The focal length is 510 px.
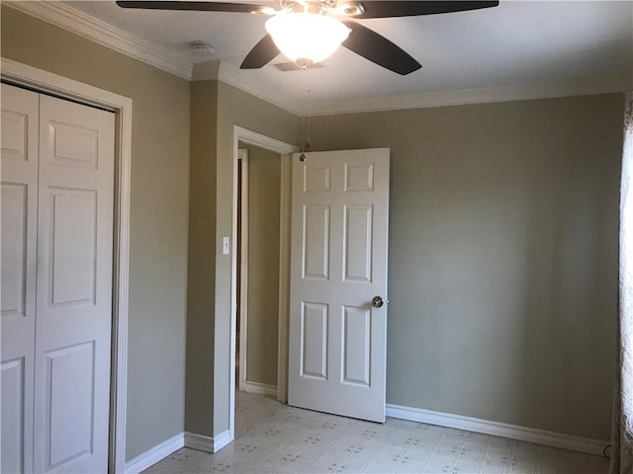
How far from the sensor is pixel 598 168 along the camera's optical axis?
10.5 feet

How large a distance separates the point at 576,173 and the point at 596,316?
0.92 m

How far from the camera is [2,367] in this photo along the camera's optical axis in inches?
86.0

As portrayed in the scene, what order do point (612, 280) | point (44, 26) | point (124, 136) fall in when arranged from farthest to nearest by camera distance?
point (612, 280) > point (124, 136) > point (44, 26)

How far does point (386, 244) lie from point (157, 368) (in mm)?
1723

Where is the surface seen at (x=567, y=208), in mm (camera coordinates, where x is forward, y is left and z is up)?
(3275, -1621, 182)

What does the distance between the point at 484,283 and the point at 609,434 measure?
1194 millimetres

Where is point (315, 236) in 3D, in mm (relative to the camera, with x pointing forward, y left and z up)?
(3828, 11, 4)

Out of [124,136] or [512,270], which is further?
[512,270]

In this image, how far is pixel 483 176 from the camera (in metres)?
3.49

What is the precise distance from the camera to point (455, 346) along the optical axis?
359 cm

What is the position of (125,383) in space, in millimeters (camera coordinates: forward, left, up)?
(2734, 1033, -793)

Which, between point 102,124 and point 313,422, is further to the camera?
point 313,422

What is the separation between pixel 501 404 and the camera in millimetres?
3467

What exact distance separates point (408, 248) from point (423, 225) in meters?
0.20

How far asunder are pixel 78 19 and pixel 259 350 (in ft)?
9.24

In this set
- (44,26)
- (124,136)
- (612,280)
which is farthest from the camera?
(612,280)

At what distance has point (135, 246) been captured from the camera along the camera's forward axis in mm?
2768

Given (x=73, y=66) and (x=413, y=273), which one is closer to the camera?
(x=73, y=66)

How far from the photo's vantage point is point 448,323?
142 inches

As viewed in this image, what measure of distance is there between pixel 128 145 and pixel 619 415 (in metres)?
2.94

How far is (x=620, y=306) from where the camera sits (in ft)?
8.46

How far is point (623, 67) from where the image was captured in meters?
2.96
